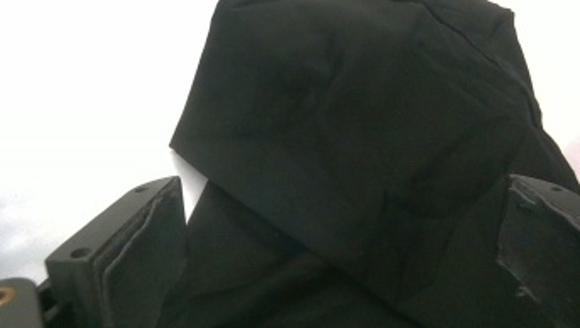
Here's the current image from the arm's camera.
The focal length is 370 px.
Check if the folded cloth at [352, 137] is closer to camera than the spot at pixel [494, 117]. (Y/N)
Y
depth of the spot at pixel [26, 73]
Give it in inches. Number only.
7.6
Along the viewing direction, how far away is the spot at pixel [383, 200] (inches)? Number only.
4.2
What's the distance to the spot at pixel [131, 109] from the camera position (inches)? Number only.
7.4
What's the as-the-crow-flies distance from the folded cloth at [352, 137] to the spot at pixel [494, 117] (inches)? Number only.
2.6
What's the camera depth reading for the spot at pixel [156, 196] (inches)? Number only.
3.2
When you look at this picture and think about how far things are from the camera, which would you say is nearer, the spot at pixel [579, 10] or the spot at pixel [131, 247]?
spot at pixel [131, 247]
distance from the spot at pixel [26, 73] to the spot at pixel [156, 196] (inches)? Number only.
6.4
